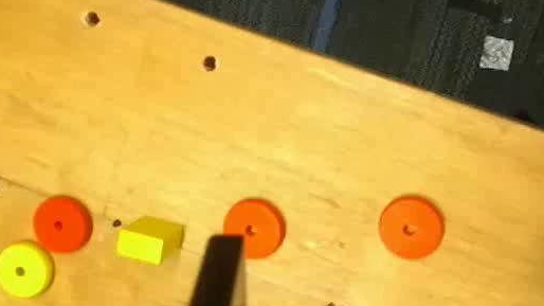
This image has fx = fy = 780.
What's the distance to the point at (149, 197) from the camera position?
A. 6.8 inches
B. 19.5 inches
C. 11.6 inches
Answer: B
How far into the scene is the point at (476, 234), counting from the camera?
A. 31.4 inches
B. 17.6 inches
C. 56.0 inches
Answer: B
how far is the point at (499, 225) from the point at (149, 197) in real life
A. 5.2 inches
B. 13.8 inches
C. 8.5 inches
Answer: C
